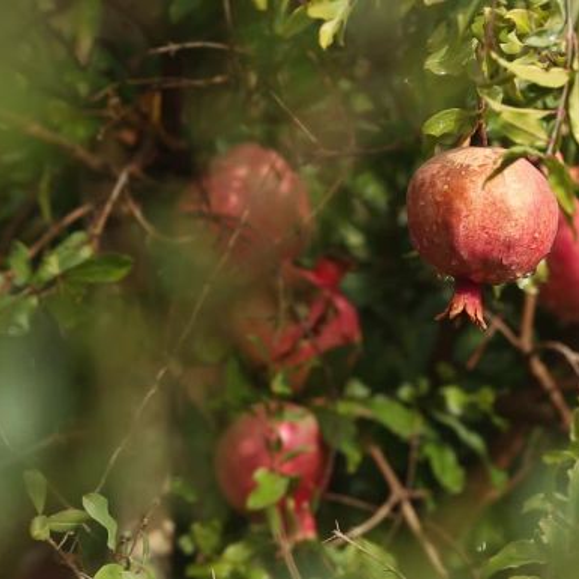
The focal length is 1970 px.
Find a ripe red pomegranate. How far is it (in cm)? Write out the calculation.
Location: (480, 221)
Edge pixels: (472, 148), (485, 327)
Size in the image = sqrt((485 - 472)^2 + (327 - 148)^2) = 179 px
Physical size ≈ 8.8 cm
Depth = focal length * physical size / size in the image = 1970 * 8.8 / 179 = 96.8 cm
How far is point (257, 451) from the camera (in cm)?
130.0
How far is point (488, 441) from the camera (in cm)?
145.1
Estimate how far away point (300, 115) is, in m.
1.29
